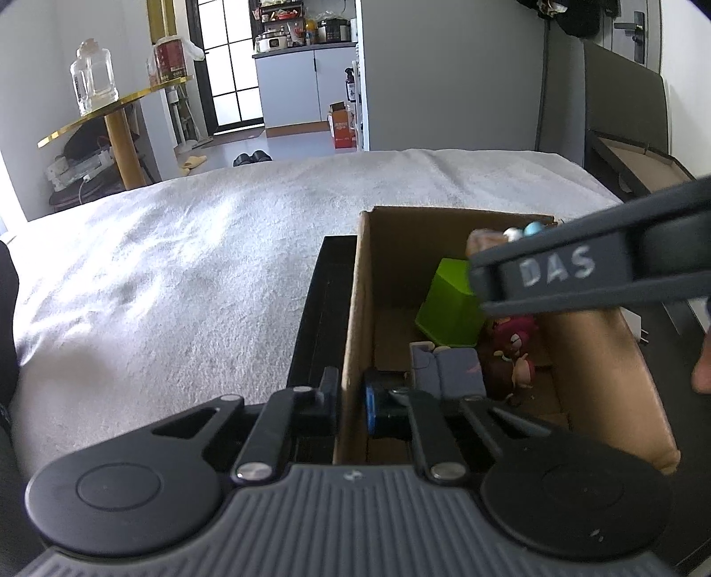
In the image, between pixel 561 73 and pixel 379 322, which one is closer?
pixel 379 322

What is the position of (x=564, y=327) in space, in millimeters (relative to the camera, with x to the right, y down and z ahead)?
(153, 23, 199)

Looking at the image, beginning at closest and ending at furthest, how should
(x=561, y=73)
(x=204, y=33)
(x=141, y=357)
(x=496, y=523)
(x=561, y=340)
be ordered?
(x=496, y=523)
(x=561, y=340)
(x=141, y=357)
(x=561, y=73)
(x=204, y=33)

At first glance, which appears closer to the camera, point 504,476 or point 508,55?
point 504,476

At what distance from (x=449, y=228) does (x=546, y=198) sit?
13.93 inches

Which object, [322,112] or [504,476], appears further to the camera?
[322,112]

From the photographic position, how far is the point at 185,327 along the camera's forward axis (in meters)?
0.288

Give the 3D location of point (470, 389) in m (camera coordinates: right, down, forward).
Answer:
(0.069, 0.054, 0.173)

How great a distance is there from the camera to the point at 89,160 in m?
1.071

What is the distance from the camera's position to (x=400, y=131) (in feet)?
4.690

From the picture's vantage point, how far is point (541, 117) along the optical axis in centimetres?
132.0

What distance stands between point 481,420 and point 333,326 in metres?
0.193

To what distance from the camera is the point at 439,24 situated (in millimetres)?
1060

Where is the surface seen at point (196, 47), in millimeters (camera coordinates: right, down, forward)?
(-491, -792, 749)

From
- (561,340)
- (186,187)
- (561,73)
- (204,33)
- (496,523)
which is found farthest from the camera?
(204,33)

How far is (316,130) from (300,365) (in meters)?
2.644

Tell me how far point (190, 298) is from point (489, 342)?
28.9 cm

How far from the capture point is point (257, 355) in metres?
0.257

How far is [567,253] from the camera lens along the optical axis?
0.079 m

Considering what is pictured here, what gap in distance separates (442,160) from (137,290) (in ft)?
1.832

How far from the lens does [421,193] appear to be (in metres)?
0.483

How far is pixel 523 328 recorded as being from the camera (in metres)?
0.209

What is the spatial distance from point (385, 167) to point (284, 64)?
7.354ft
